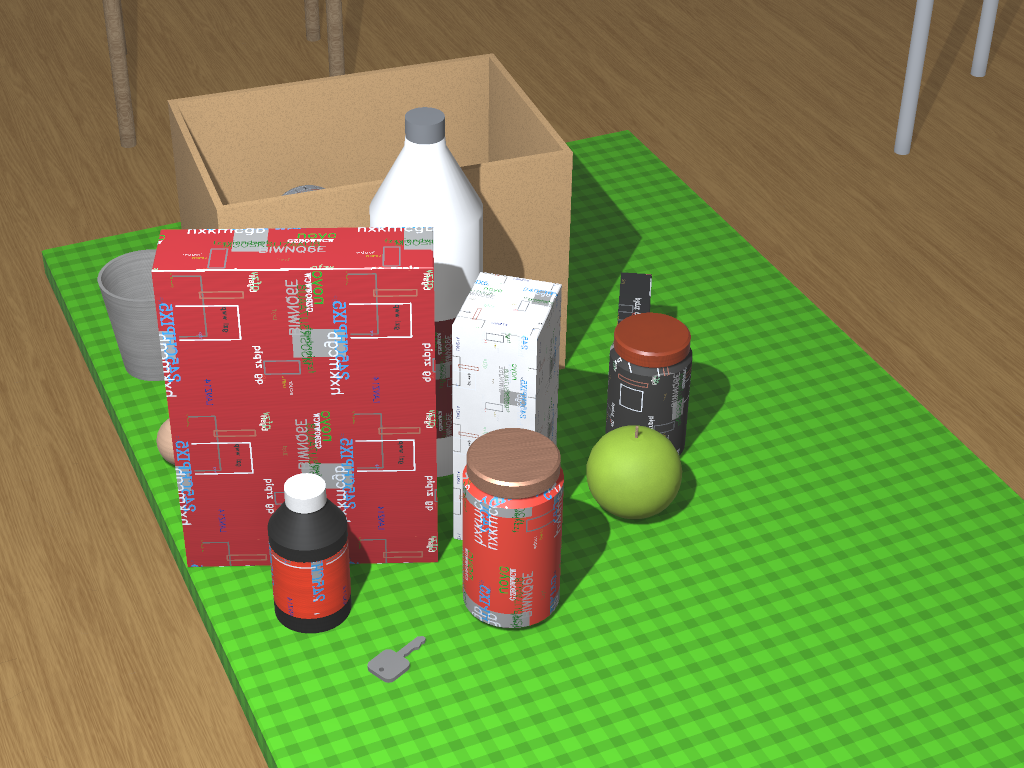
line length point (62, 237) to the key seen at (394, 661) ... 1.82 m.
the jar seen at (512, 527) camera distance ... 1.28 m.
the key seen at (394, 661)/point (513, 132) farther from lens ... Point (513, 132).
